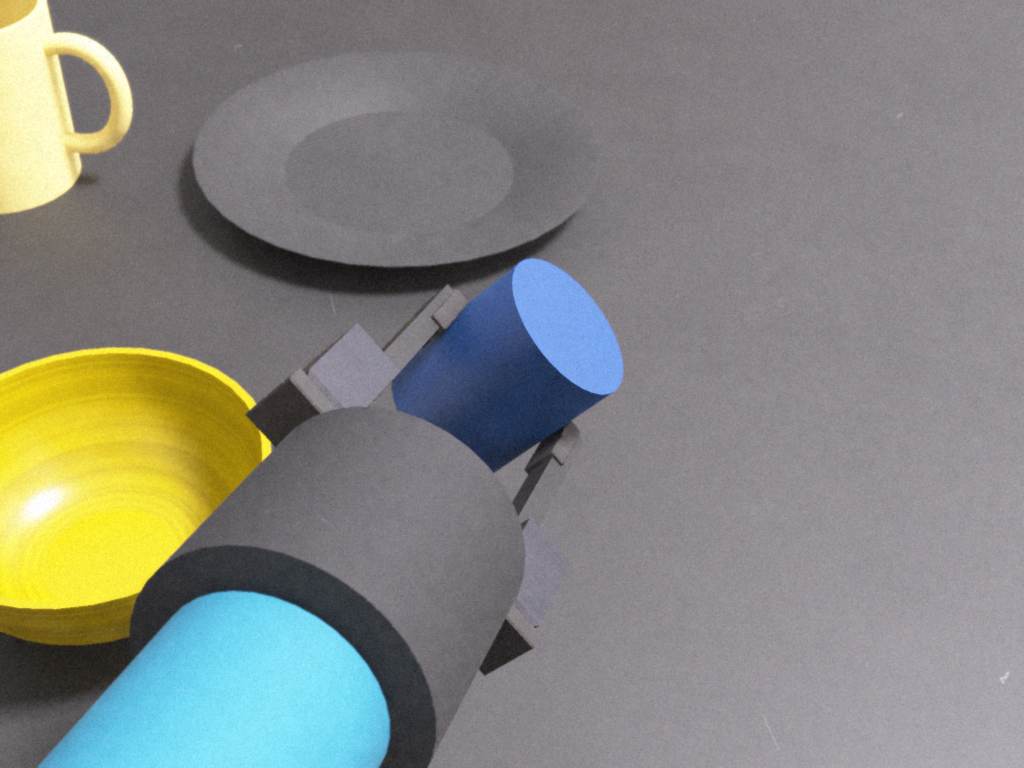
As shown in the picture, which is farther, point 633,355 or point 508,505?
point 633,355

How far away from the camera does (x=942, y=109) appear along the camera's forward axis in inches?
29.86

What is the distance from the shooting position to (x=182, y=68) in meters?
0.76

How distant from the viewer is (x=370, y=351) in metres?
0.33

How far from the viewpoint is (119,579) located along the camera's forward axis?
1.518ft

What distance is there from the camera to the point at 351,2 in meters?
0.83

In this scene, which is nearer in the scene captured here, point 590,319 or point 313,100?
point 590,319

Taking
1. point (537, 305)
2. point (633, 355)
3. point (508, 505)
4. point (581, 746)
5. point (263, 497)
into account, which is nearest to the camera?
point (263, 497)

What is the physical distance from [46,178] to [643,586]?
374 millimetres

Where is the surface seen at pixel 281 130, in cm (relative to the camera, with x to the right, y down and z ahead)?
(-12.6, -13.9, 69.3)

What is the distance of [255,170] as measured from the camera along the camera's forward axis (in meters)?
0.66

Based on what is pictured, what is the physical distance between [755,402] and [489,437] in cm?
20.9

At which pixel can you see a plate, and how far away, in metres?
(397, 158), 0.685 metres

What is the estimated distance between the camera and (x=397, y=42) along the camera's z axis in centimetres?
79.3

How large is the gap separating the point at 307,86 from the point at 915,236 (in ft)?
1.13

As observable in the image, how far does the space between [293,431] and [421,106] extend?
45.3cm

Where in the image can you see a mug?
(43,109)

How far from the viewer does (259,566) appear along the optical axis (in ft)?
0.82

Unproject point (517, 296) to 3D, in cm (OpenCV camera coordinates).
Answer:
(0.2, -2.5, 36.6)
